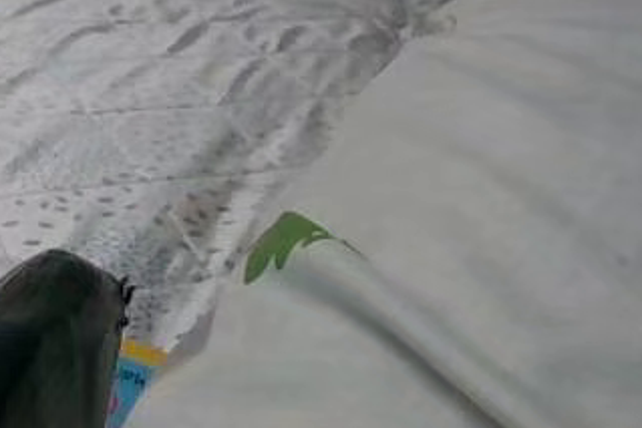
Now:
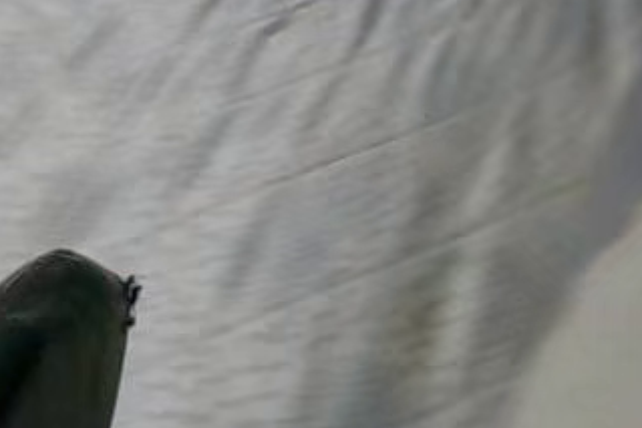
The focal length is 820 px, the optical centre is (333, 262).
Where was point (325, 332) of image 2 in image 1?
[100, 210]
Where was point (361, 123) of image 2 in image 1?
[165, 94]
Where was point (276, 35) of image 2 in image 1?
[98, 32]
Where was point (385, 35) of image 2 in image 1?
[199, 49]
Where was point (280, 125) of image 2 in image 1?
[88, 83]
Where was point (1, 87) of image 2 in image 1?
out of view
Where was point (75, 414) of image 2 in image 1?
on the gripper
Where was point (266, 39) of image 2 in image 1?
[87, 32]
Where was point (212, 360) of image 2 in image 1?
out of view
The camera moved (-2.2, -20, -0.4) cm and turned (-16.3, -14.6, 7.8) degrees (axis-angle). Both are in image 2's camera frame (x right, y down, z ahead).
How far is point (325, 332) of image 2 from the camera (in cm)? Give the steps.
In image 1: (100, 210)
Lens distortion: small
Corrected for the turn = (100, 210) rotated by (16.3, 14.6, -7.8) degrees = (288, -9)
Shift in y = -9 - 332 = -341 px
Pixels from centre = -9 - 262 = -271 px
Depth = (focal length × move down - pixels from centre × move ahead) / shift = (820 × (-20) - (-271) × (-0.4)) / (-341) = (-16400 - 108.4) / (-341) = -16508.4 / (-341) = 48.4 cm
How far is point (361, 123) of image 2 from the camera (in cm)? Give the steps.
In image 1: (165, 94)
Lens distortion: small
Corrected for the turn = (165, 94) rotated by (16.3, 14.6, -7.8) degrees = (331, -152)
Shift in y = -152 - 123 = -275 px
Pixels from centre = -152 - 262 = -414 px
Depth = (focal length × move down - pixels from centre × move ahead) / shift = (820 × (-20) - (-414) × (-0.4)) / (-275) = (-16400 - 165.6) / (-275) = -16565.6 / (-275) = 60.2 cm
